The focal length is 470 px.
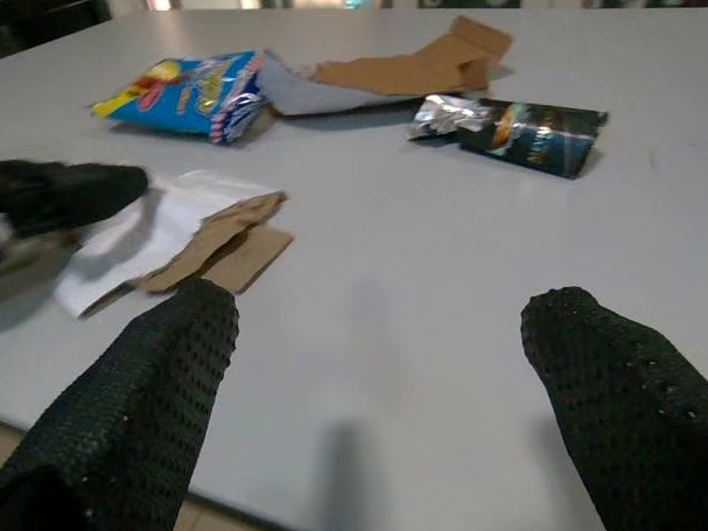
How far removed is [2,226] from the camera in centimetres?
23.9

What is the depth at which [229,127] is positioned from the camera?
0.349 metres

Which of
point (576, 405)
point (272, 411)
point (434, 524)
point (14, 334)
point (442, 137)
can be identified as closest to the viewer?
point (576, 405)

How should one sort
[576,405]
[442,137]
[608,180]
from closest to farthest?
[576,405]
[608,180]
[442,137]

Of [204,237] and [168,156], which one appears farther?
[168,156]

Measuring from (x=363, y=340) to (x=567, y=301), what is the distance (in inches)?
4.84

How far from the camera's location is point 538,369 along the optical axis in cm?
9.8

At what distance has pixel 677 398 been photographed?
63mm

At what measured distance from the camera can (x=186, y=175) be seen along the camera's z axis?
317 millimetres

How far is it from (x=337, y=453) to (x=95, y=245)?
19.2 cm

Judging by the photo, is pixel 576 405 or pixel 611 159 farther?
pixel 611 159

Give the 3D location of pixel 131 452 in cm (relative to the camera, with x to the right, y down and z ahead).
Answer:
(-2.8, 2.4, 5.9)

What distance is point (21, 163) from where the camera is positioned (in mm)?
227

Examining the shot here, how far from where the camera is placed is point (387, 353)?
0.645 feet

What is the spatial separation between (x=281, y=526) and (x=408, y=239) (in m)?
0.153

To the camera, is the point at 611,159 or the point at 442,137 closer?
the point at 611,159

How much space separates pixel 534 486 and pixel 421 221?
0.502 feet

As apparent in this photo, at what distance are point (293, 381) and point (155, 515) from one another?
0.125 meters

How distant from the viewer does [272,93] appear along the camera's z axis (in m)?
0.366

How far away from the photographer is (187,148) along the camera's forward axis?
36.6 centimetres

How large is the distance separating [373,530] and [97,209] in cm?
19.9

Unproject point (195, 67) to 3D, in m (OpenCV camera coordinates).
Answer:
(-0.138, -0.172, 0.407)

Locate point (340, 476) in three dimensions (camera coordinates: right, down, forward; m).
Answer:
(-0.005, 0.071, 0.159)
